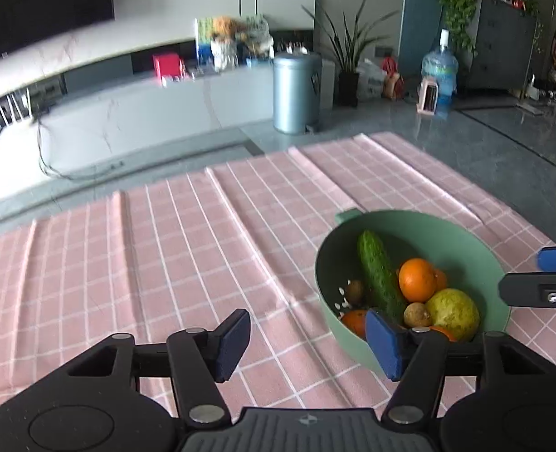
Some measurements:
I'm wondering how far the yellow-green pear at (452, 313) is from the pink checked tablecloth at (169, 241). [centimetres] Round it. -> 37
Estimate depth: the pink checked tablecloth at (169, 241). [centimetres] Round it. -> 46
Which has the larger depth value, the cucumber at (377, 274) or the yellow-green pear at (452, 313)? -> cucumber
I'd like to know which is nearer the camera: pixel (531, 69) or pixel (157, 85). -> pixel (157, 85)
